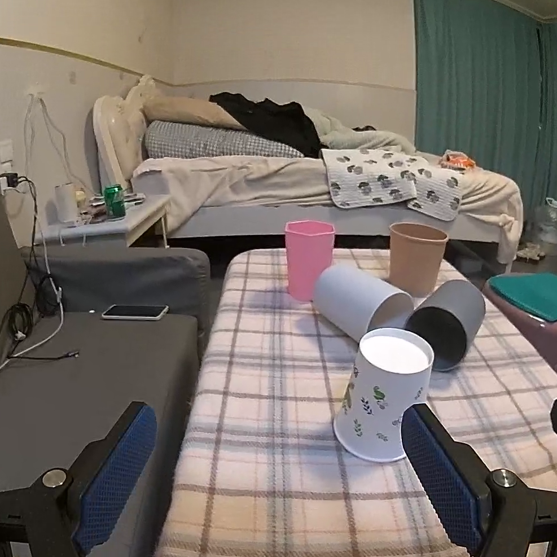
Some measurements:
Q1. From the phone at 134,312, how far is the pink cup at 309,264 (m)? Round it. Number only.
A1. 0.55

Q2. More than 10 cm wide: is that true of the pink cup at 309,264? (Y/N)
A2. N

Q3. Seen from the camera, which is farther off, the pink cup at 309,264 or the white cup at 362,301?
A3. pink cup

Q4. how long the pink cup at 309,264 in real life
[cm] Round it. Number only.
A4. 11

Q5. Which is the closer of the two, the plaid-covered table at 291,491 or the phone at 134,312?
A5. plaid-covered table

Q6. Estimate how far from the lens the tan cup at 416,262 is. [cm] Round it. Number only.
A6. 45

